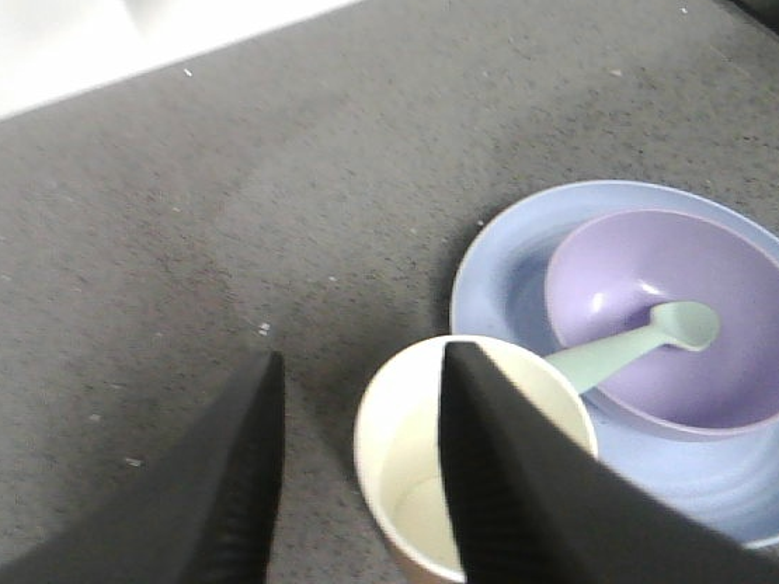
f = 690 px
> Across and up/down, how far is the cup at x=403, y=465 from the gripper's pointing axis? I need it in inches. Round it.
right 1 inch and down 5 inches
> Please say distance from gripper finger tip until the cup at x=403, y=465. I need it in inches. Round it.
8 inches
